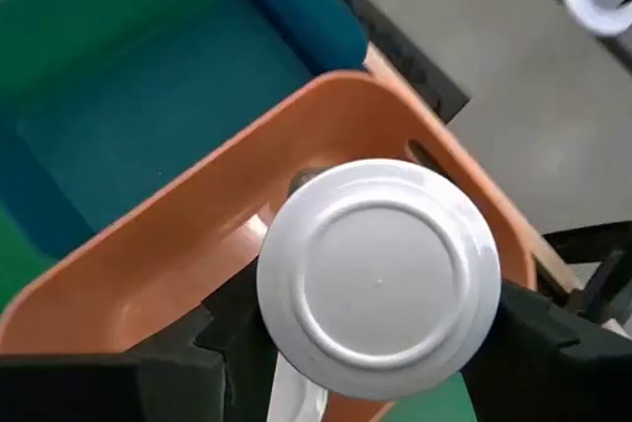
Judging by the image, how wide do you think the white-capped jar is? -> 4.6 centimeters
